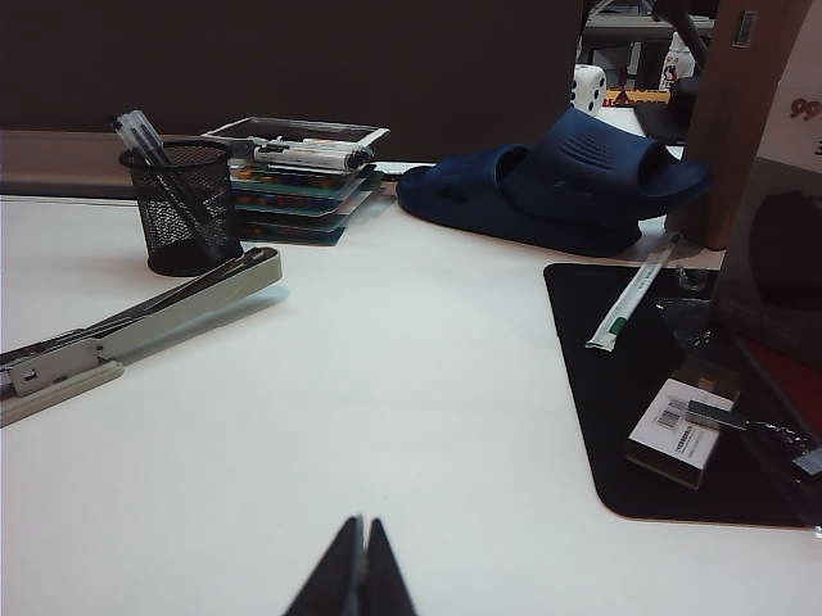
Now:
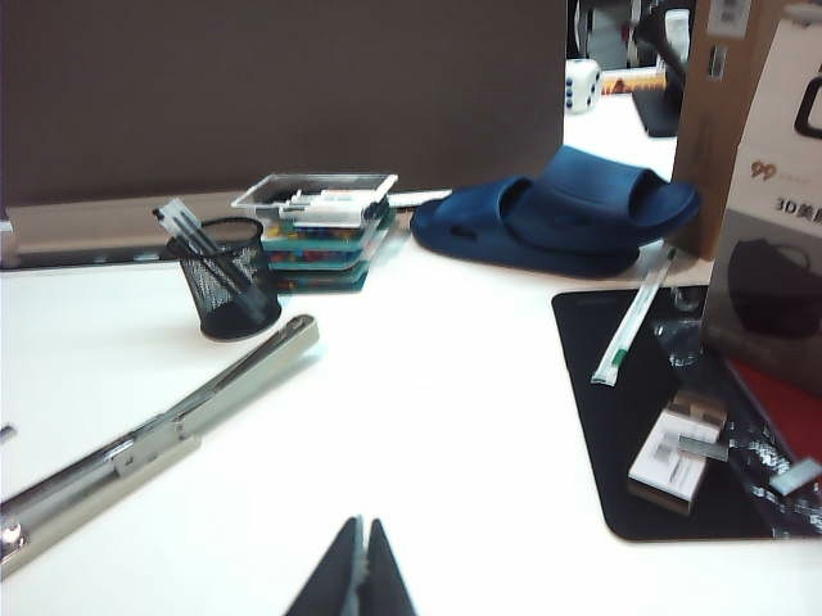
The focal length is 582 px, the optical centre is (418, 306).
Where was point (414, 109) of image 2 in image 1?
[413, 68]
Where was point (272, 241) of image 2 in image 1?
[243, 182]
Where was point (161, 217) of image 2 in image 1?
[118, 126]
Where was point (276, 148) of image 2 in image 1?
[261, 95]
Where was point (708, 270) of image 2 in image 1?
[716, 257]
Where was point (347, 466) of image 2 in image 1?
[294, 408]
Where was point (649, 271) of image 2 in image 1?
[650, 253]
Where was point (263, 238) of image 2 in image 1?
[233, 177]
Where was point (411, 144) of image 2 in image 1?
[406, 107]
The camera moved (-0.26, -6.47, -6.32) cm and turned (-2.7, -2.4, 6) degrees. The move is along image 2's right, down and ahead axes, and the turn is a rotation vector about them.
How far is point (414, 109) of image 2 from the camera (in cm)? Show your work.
Same point in image 1: (413, 68)
Lens distortion: small
Corrected for the turn = (413, 68) rotated by (2.7, 2.4, -6) degrees = (411, 36)
Shift in y = 36 − 109 = -73 px
Pixels from centre = 36 − 306 = -270 px
Depth = (focal length × move down − pixels from centre × move ahead) ÷ shift = (582 × (-6.47) − (-270) × (-6.32)) ÷ (-73) = (-3765.54 − 1706.4) ÷ (-73) = -5471.94 ÷ (-73) = 75.0 cm
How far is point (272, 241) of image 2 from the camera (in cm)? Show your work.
Same point in image 1: (243, 182)
Lens distortion: small
Corrected for the turn = (243, 182) rotated by (2.7, 2.4, -6) degrees = (254, 173)
Shift in y = 173 − 241 = -68 px
Pixels from centre = 173 − 306 = -133 px
Depth = (focal length × move down − pixels from centre × move ahead) ÷ shift = (582 × (-6.47) − (-133) × (-6.32)) ÷ (-68) = (-3765.54 − 840.56) ÷ (-68) = -4606.1 ÷ (-68) = 67.7 cm
